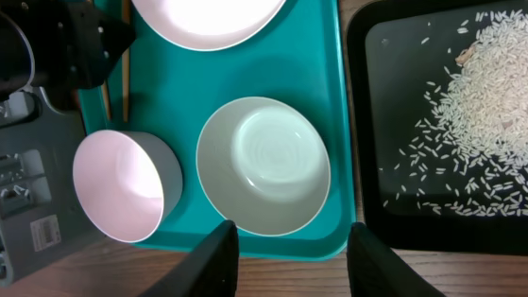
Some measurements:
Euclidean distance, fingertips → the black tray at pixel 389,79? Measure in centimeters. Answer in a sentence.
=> Measured from the fingertips, the black tray at pixel 389,79 is 19.4 centimeters away.
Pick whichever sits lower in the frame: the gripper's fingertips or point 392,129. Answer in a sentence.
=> The gripper's fingertips are lower in the frame.
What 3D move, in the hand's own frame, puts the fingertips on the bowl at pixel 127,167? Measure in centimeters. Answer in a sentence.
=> Measured from the fingertips in the gripper's frame, the bowl at pixel 127,167 lies 18.9 centimeters left, 11.8 centimeters down and 22.5 centimeters forward.
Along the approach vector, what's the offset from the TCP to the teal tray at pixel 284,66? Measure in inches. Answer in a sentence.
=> The approach-axis offset between the TCP and the teal tray at pixel 284,66 is 8.1 inches.
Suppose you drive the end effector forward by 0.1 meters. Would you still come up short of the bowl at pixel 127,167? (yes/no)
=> yes
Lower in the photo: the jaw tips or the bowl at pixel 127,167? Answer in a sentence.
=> The jaw tips are lower in the photo.
